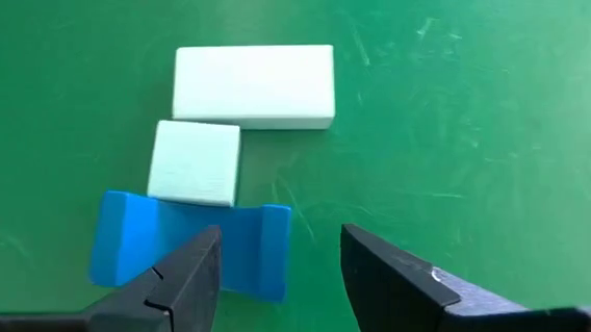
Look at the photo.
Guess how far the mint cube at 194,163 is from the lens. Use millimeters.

Looks like 124 mm.

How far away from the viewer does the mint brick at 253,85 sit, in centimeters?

Its depth is about 12.9 cm.

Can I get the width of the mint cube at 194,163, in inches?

1.2 in

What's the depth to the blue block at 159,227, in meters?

Close to 0.120 m.

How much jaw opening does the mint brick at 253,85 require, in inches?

1.3 in or so.

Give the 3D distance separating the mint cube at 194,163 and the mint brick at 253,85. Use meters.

0.038 m

